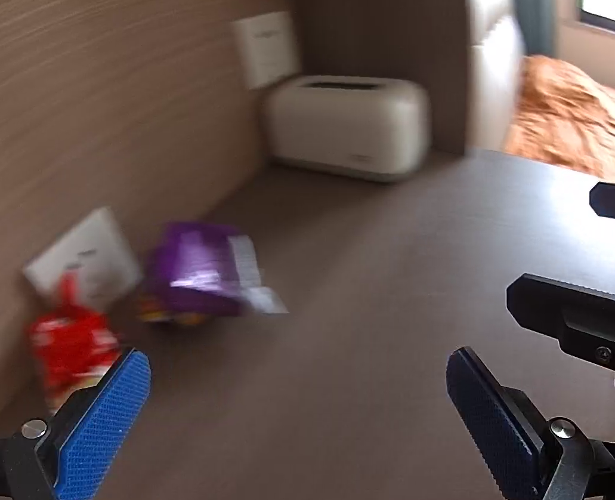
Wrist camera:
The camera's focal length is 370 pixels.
Seen from the camera, the surface at (325, 101) lies at a depth of 37 cm.
Seen from the camera, the surface at (228, 268) lies at a depth of 26 cm.
Seen from the camera, the surface at (385, 247) lies at a depth of 31 cm.
Seen from the camera, the surface at (505, 84) lies at a depth of 79 cm.
Seen from the camera, the surface at (207, 311) lies at a depth of 23 cm.
